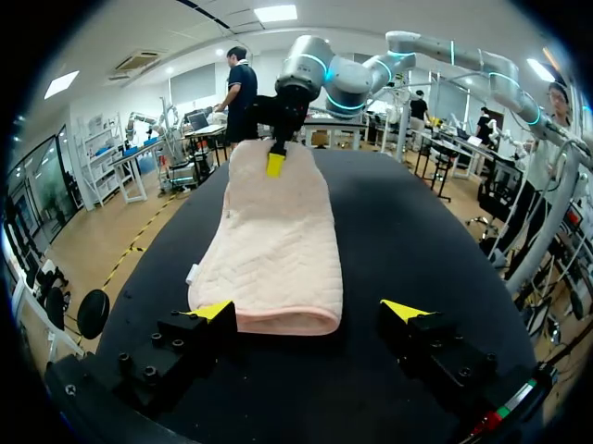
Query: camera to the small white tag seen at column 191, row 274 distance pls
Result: around 23.6 centimeters
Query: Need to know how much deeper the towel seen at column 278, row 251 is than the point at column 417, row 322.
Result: around 17.3 centimeters
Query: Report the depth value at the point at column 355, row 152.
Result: around 75.4 centimeters
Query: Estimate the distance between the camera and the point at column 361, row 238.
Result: around 32.0 centimeters
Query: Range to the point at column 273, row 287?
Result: around 19.8 centimeters
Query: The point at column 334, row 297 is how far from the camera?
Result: around 18.7 centimeters
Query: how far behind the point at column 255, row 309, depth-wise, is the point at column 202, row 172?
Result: around 189.8 centimeters
